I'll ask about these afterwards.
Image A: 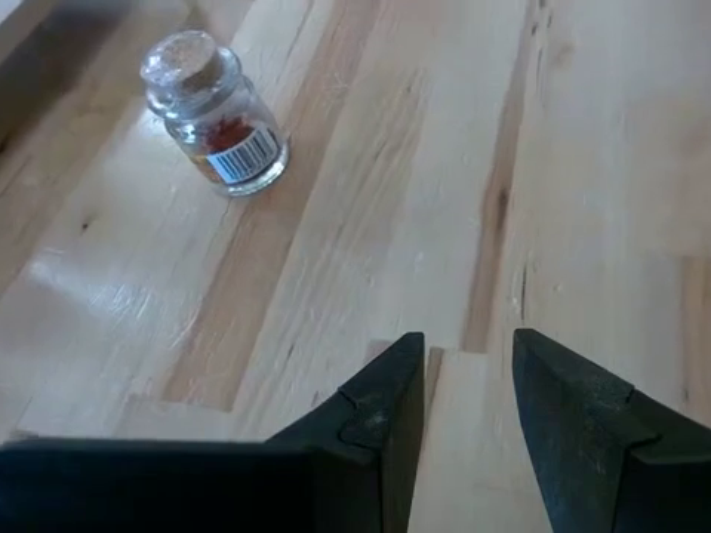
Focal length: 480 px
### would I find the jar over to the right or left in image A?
left

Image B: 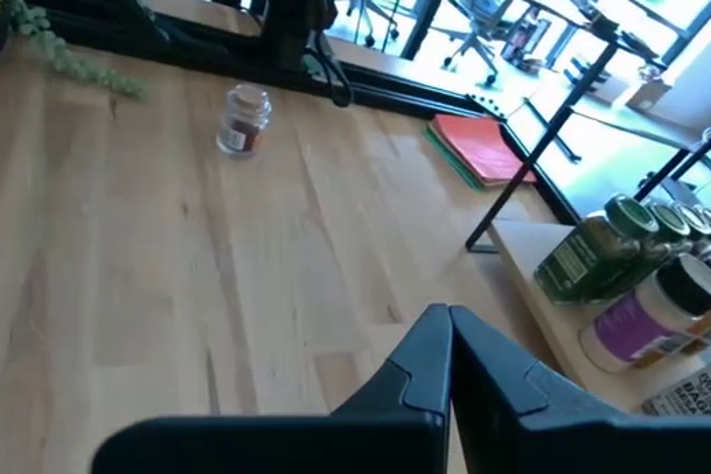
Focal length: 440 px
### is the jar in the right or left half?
right

